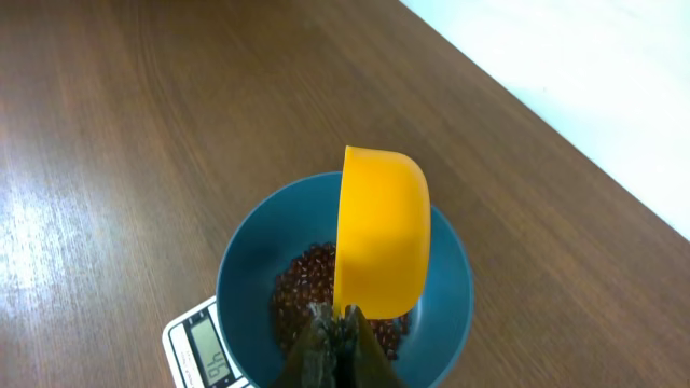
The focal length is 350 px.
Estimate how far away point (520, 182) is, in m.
0.39
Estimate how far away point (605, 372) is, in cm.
29.2
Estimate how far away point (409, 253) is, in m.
0.11
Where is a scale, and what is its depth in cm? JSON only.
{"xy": [205, 368], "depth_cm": 28.1}
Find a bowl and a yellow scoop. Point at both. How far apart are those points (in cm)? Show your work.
Bowl: pixel (291, 222), depth ≈ 29.0 cm
Yellow scoop: pixel (384, 213), depth ≈ 10.8 cm
Difference across the image ≈ 5.7 cm
Depth difference = 29.0 − 10.8 = 18.2 cm
Total distance = √(difference across the image² + depth difference²) = √(5.7² + 18.2²) = 19.1 cm
